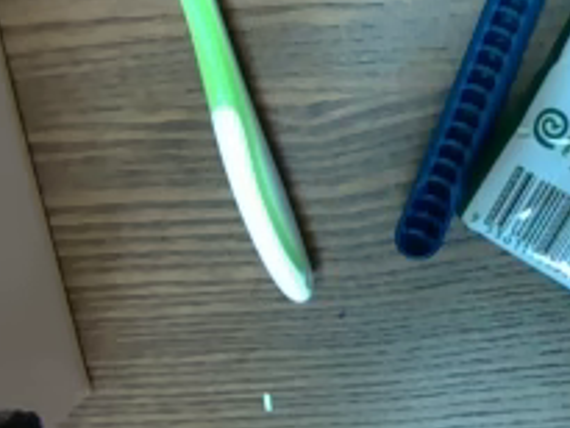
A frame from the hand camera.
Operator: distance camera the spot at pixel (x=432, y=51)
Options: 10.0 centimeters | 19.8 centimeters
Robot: 19.8 centimeters
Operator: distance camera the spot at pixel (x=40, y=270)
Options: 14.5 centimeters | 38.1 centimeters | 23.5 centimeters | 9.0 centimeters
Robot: 23.5 centimeters
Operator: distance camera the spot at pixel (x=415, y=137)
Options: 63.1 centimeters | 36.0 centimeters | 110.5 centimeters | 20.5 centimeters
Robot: 20.5 centimeters
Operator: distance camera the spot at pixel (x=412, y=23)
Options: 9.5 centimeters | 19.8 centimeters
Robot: 19.8 centimeters
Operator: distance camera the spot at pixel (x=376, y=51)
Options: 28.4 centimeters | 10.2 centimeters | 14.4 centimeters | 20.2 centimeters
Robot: 20.2 centimeters
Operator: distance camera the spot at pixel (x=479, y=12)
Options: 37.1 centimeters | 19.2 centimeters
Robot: 19.2 centimeters
